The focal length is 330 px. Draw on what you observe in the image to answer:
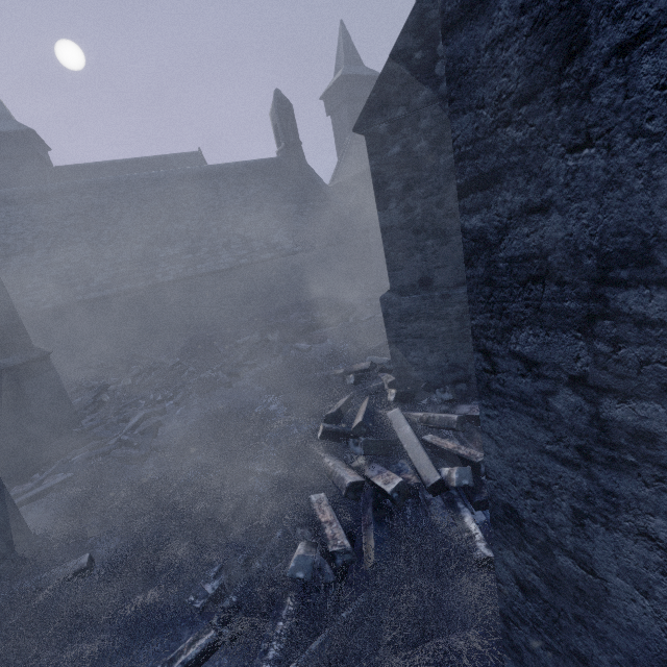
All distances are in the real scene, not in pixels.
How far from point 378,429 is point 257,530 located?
2206 mm

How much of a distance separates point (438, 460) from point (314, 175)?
21.8 meters

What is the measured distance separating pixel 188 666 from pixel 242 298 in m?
15.9

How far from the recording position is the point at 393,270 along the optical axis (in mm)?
5316

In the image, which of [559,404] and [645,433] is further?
[559,404]

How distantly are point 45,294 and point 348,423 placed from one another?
1591 cm

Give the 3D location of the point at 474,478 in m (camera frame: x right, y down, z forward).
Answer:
(1.77, 1.83, 4.19)

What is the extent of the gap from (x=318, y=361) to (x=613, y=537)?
7.49m

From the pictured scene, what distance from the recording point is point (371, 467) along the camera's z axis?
4309mm

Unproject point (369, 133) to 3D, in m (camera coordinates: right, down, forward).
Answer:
(0.52, -2.87, 4.80)

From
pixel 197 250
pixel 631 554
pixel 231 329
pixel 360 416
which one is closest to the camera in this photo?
pixel 631 554

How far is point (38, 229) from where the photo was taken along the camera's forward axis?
16.6 metres

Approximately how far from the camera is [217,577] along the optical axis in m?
3.62

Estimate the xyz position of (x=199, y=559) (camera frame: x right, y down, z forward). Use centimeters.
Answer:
(-150, 253, 373)

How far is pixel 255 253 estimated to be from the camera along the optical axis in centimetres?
1775

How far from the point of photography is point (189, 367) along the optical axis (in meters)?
10.4

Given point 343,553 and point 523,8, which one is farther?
point 343,553

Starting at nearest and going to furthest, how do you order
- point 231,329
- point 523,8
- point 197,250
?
point 523,8 < point 231,329 < point 197,250

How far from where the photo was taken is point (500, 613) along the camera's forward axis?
2258 mm

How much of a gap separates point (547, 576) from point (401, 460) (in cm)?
279

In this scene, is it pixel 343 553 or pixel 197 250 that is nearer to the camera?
pixel 343 553

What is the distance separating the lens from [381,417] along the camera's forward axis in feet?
18.9

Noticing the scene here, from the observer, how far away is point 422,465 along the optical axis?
4281 millimetres
